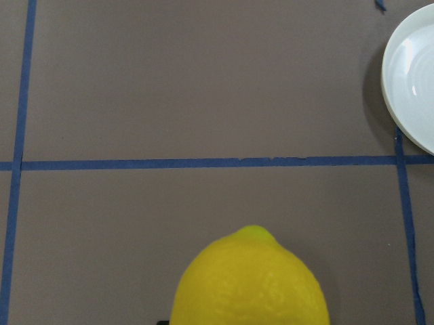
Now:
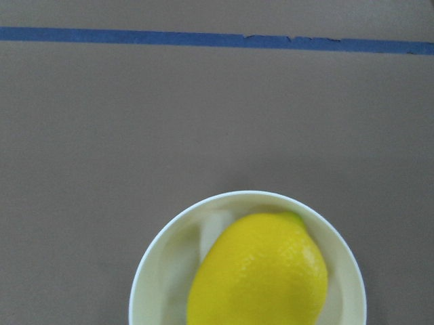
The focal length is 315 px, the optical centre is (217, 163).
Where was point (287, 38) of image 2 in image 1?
[268, 159]
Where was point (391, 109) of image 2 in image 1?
[344, 204]
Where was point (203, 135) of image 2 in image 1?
[214, 228]
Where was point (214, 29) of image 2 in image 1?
[219, 155]
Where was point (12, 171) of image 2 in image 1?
[92, 257]
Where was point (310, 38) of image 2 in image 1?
[285, 158]
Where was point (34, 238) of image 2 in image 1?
[107, 301]
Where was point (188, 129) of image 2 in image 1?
[204, 224]
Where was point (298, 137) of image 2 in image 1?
[279, 227]
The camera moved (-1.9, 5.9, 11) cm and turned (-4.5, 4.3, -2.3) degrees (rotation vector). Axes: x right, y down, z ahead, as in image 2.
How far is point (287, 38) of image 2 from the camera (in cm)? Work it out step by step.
Same point in image 1: (268, 159)
Lens distortion: small
With the camera's turn undone = (268, 159) rotated by (4.5, -4.3, 2.3) degrees = (245, 136)
Parallax in y = 136 - 38 = 98 px
Pixels from centre = 136 - 163 = -27 px
Depth = (focal length · move down - pixels from centre · move ahead) / parallax = (315 · 5.9 - (-27) · 11) / 98 = (1858.5 - (-297)) / 98 = 2155.5 / 98 = 22.0 cm
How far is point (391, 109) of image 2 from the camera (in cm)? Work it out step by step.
Same point in image 1: (344, 204)
Lens distortion: small
With the camera's turn undone = (344, 204) rotated by (4.5, -4.3, 2.3) degrees = (315, 183)
Parallax in x = 315 - 391 = -76 px
Pixels from centre = 315 - 217 = 98 px
Depth = (focal length · move right - pixels from centre · move ahead) / parallax = (315 · (-1.9) - 98 · 11) / (-76) = (-598.5 - 1078) / (-76) = -1676.5 / (-76) = 22.1 cm
